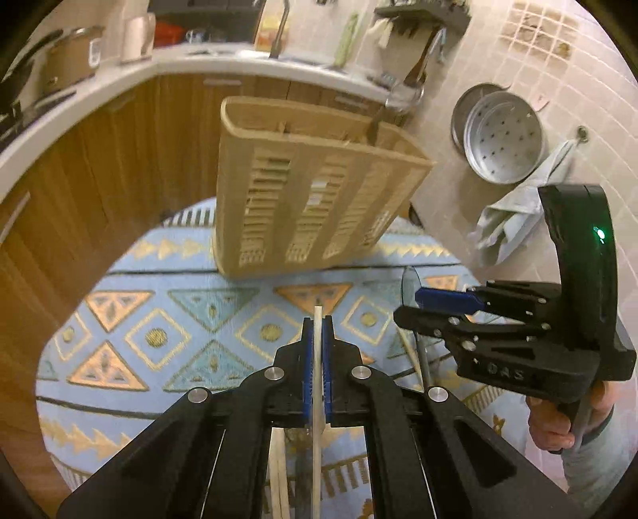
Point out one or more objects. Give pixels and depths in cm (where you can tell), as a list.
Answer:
- utensil basket (315, 188): 17.2 cm
- thin pale wooden chopstick (317, 400)
- steamer pan (504, 142): 47.2 cm
- tablecloth (160, 303): 18.5 cm
- counter (120, 80)

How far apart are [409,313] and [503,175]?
61.3 centimetres

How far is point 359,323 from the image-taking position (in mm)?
244

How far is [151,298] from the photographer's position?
18.4 cm

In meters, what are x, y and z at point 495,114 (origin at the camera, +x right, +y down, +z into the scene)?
(0.506, -0.430, 0.467)

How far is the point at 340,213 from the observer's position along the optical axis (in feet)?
0.679

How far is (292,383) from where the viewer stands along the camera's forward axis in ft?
0.255

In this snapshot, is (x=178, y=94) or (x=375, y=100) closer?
(x=178, y=94)

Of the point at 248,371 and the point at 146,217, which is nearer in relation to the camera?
the point at 248,371

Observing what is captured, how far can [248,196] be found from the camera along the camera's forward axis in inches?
6.23

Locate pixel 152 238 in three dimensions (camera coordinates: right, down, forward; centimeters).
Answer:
(-17.9, -2.9, 21.9)

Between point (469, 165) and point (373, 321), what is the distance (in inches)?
26.25

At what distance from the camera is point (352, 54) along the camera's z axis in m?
0.971

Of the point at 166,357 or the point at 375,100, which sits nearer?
the point at 166,357

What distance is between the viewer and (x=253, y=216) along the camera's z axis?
6.95 inches

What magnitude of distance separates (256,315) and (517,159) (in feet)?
2.294

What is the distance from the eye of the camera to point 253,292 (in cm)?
22.7

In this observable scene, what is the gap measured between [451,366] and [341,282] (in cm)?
16.8
